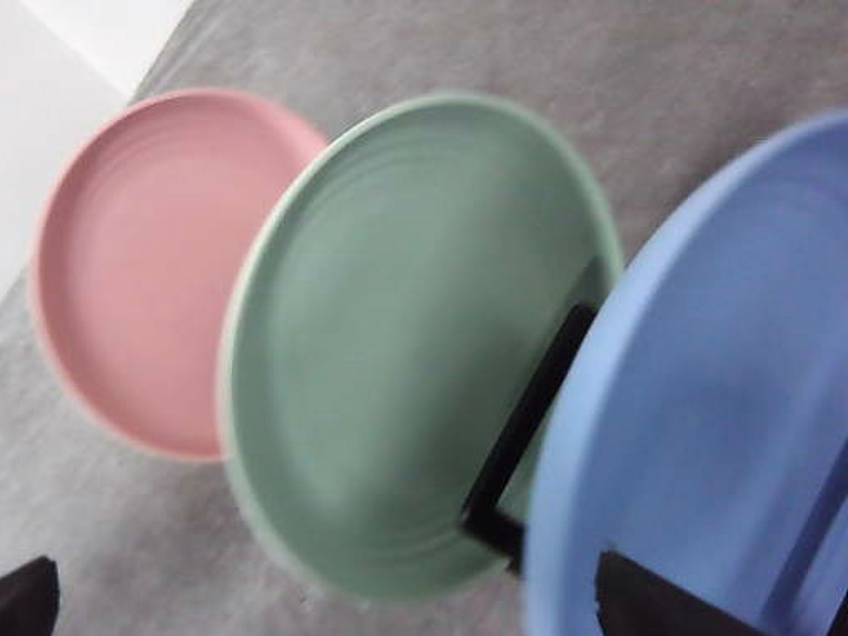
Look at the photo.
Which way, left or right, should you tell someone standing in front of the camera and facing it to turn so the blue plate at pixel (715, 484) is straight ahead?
Left.
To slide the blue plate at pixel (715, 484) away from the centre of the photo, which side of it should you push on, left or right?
Left.
